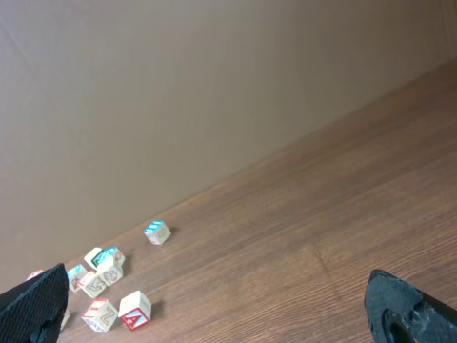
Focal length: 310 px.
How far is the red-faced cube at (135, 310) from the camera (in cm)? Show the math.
Actual size: about 4.2 cm
Endpoints: (126, 296), (144, 324)
Size in the image = sqrt((144 - 126)^2 + (324 - 296)^2) = 33 px
Distance from the camera = focal length * actual size / size in the image = 310 * 4.2 / 33 = 39.5 cm
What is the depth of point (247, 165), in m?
0.639
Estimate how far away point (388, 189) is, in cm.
37.9
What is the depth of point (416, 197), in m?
0.345
